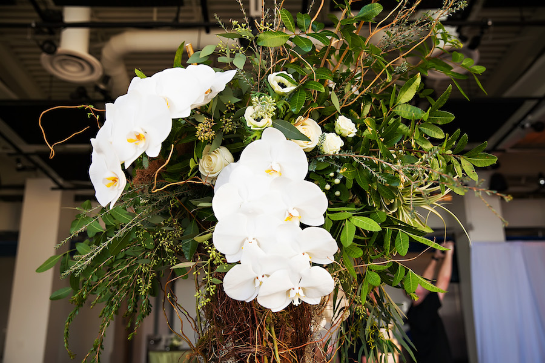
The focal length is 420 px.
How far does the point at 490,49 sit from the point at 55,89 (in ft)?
16.8

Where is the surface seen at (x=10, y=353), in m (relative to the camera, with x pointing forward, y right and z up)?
(5.76, -3.58, -2.35)

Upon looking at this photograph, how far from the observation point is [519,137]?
15.9ft

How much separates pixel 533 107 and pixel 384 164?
4.14 m

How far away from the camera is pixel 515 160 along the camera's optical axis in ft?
21.1

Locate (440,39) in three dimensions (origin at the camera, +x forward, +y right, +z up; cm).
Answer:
(83, 33, 28)

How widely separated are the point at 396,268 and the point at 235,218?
28 centimetres

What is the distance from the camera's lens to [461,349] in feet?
23.9

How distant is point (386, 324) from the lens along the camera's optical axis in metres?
0.80

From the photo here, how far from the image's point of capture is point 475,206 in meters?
6.00

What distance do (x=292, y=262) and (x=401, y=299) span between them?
23.5 feet

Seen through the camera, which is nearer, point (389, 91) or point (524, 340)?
point (389, 91)

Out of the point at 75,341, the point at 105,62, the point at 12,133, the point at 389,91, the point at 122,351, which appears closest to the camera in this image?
the point at 389,91

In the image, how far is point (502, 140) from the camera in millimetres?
4816

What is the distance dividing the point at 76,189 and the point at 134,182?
19.4 ft

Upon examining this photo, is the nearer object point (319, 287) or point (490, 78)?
point (319, 287)

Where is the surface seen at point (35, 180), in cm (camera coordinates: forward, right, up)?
(637, -358, 1)

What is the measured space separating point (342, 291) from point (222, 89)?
17.2 inches

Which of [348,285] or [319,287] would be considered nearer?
[319,287]

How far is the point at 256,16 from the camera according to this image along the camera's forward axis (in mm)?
2967

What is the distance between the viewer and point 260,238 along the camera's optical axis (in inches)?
22.0

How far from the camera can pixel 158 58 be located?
15.2 feet

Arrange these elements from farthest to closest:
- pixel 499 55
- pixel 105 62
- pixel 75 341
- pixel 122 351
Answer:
pixel 122 351, pixel 75 341, pixel 499 55, pixel 105 62
